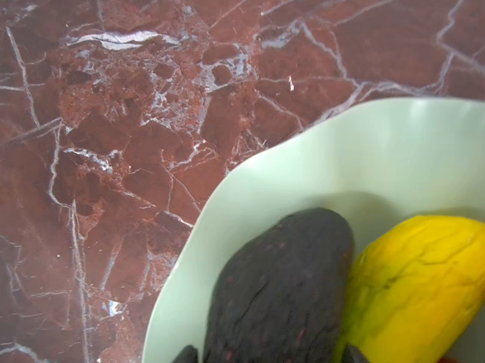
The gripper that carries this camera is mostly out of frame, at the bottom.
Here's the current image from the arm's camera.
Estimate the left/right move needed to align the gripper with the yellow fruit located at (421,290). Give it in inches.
2.6 right
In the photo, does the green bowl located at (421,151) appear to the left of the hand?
no
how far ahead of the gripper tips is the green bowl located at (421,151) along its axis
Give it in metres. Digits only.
0.053
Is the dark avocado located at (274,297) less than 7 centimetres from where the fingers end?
yes
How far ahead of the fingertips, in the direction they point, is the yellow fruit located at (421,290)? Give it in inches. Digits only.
0.7
